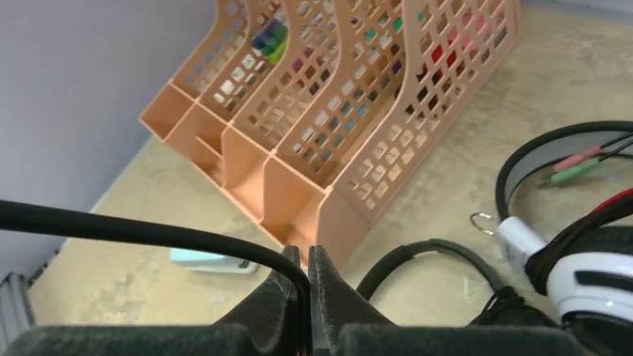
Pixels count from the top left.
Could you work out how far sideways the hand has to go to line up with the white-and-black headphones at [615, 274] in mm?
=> The left/right gap between the gripper fingers and the white-and-black headphones at [615, 274] measures 165 millimeters to the right.
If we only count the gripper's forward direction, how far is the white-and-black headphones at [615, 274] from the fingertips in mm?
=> In the gripper's forward direction, the gap from the tips to the white-and-black headphones at [615, 274] measures 26 millimeters.
